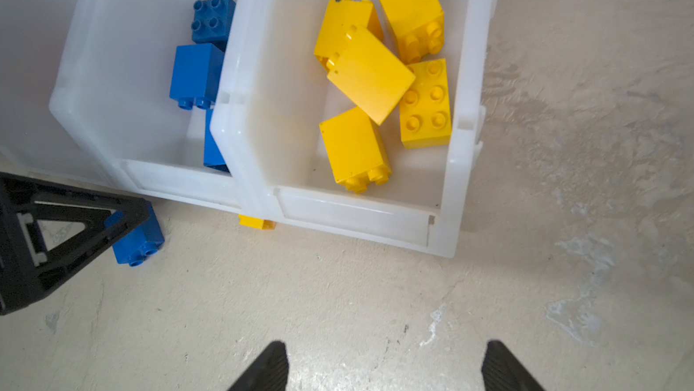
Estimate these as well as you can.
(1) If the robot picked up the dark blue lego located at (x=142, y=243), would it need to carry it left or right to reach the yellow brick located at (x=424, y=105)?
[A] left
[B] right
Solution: B
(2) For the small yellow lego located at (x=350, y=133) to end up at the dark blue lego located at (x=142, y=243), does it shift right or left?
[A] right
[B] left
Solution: B
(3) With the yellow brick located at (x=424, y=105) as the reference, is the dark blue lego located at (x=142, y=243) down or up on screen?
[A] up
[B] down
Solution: B
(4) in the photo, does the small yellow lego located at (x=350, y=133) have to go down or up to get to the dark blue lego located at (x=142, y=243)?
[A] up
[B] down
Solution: B
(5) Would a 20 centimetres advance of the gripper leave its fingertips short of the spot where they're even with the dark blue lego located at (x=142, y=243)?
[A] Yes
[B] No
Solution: B
